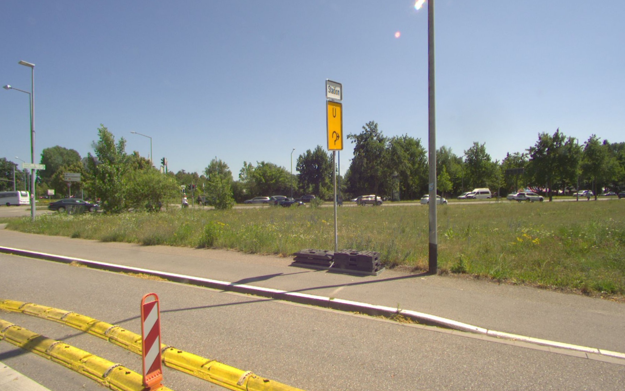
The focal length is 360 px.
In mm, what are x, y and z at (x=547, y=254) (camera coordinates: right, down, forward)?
(4588, 1109, 6930)

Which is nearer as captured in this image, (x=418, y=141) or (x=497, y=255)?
(x=497, y=255)

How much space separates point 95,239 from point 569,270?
13507mm

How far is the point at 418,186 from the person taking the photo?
79.8 m

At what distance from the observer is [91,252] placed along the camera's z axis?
31.0 feet

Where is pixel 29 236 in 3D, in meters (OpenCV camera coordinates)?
(-10.94, 1.51, 13.73)

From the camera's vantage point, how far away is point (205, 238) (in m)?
9.93

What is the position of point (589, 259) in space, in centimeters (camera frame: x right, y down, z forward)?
(565, 125, 723)

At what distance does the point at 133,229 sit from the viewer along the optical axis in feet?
40.4

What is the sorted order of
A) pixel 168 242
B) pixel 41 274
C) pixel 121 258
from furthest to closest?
pixel 168 242, pixel 121 258, pixel 41 274

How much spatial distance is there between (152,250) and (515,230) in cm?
1189

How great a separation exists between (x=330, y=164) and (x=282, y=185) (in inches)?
434

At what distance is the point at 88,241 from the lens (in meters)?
11.7

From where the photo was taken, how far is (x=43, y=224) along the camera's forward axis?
1551cm

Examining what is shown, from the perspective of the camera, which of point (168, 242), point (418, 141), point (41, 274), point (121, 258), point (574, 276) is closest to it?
point (574, 276)

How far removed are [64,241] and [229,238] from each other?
6.28 meters

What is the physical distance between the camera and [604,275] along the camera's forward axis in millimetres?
5849

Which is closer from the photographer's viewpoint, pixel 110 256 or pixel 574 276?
pixel 574 276

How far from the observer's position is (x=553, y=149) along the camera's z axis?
52.9m

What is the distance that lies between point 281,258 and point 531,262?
499cm

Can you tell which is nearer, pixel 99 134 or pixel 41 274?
pixel 41 274

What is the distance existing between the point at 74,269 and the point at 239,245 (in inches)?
146

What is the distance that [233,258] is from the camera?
824 cm
